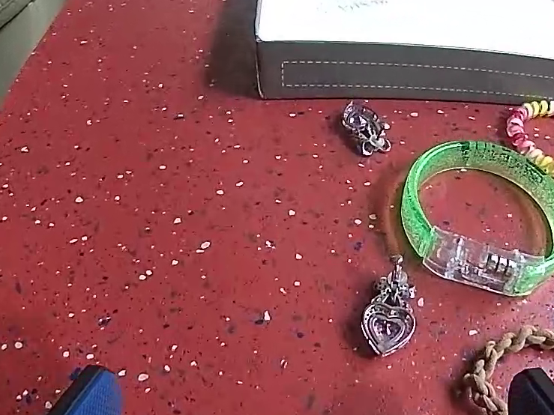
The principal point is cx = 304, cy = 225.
Identify the smaller silver ornament and give its position relative to the camera as x, y, z in meters, using the axes x right, y down, z forward. (0.026, -0.052, 0.215)
x, y, z in meters of the heart-shaped silver pendant relative to the camera (x right, y down, z forward)? (0.026, 0.028, 0.155)
